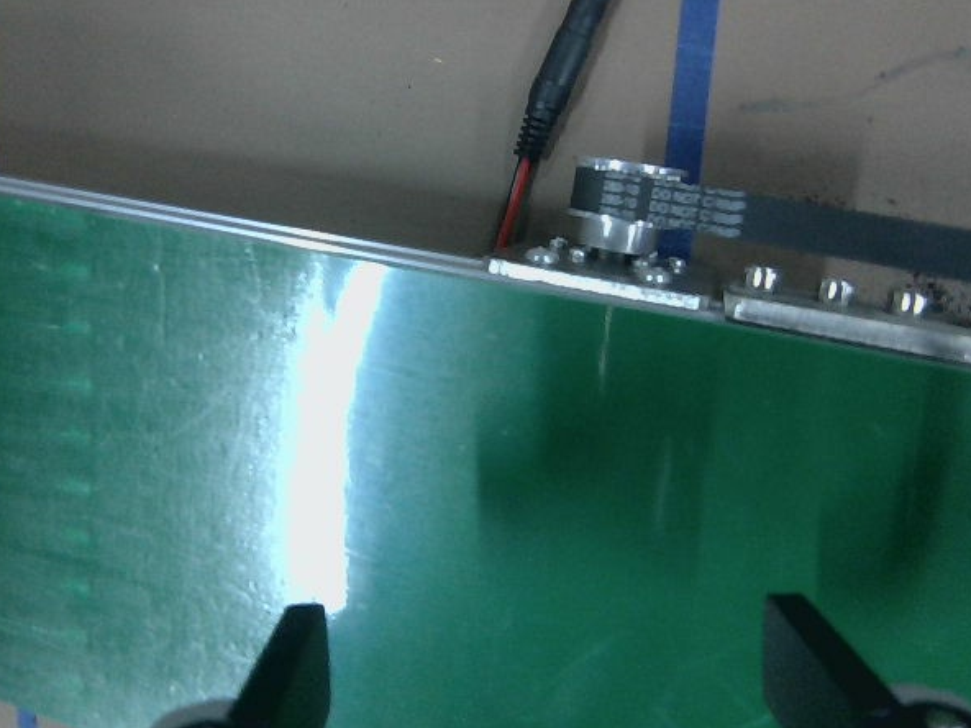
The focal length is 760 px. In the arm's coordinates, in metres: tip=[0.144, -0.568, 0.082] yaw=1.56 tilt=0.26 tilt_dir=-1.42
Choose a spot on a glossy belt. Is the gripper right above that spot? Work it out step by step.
Glossy belt: at (612, 486)
Where the gripper would land: (553, 586)
Offset right in the image ≈ 0.013 m
Offset up in the image ≈ 0.026 m
Image right, in the arm's axes = (cos(yaw), sin(yaw)) = (cos(1.56), sin(1.56)) = (0.011, 1.000)
Image up, in the arm's axes = (-sin(yaw), cos(yaw)) = (-1.000, 0.011)
Move = offset right * image right + offset up * image up = 0.013 * (0.011, 1.000) + 0.026 * (-1.000, 0.011) = (-0.026, 0.013) m
Target = tip + move = (0.144, -0.568) + (-0.026, 0.013) = (0.118, -0.555) m
Length of the move = sqrt((-0.026)^2 + 0.013^2) = 0.029 m
Lined up (within 0.02 m)? 0.029 >= 0.02, so no
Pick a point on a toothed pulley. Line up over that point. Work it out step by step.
Toothed pulley: at (617, 235)
Where the gripper would land: (553, 586)
Offset right in the image ≈ 0.011 m
Offset up in the image ≈ 0.080 m
Image right, in the arm's axes = (cos(yaw), sin(yaw)) = (cos(1.56), sin(1.56)) = (0.011, 1.000)
Image up, in the arm's axes = (-sin(yaw), cos(yaw)) = (-1.000, 0.011)
Move = offset right * image right + offset up * image up = 0.011 * (0.011, 1.000) + 0.080 * (-1.000, 0.011) = (-0.080, 0.012) m
Target = tip + move = (0.144, -0.568) + (-0.080, 0.012) = (0.064, -0.556) m
Length of the move = sqrt((-0.080)^2 + 0.012^2) = 0.081 m
Lined up already (within 0.02 m)? 0.081 >= 0.02, so no
